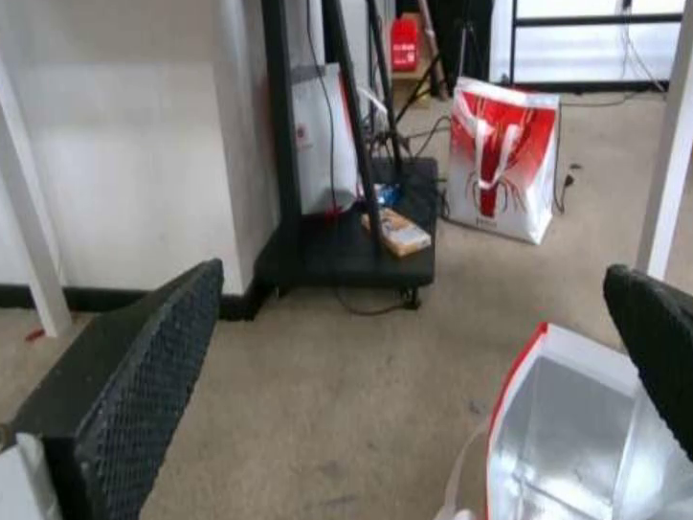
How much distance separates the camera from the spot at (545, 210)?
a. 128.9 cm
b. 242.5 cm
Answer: a.
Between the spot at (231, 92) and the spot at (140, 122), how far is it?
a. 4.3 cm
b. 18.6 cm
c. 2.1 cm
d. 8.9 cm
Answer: b.
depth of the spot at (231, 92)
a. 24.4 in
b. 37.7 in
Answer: b.
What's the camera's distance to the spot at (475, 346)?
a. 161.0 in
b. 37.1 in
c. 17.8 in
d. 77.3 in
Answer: b.
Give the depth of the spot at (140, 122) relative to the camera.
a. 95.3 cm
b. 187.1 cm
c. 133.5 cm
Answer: a.
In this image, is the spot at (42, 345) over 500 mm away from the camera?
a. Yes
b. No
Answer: a.
